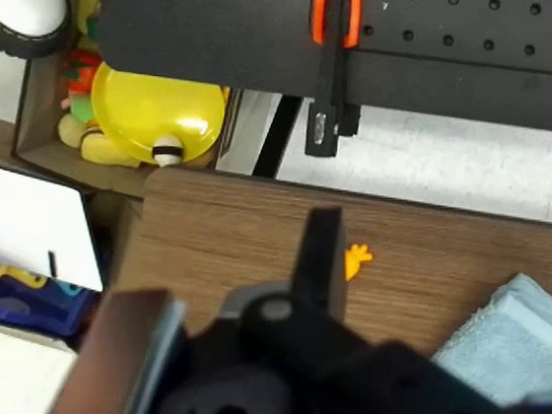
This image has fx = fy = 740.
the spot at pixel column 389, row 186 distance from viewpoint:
1244 millimeters
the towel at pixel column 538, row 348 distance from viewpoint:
507 millimeters
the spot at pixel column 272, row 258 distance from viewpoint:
565 millimeters
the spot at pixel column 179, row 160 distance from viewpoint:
1019 millimeters
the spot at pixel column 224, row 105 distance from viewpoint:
981 millimeters
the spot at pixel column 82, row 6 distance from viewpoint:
1060 millimeters
